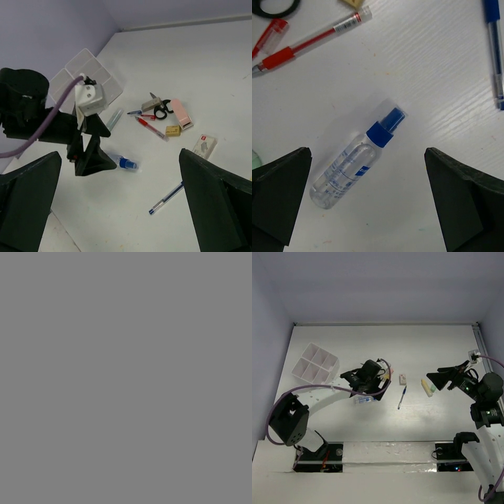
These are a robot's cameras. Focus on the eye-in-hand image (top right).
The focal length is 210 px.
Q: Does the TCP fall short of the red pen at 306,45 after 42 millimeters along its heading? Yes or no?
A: Yes.
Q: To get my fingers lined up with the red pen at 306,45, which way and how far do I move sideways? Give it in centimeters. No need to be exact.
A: Left: 6 centimeters.
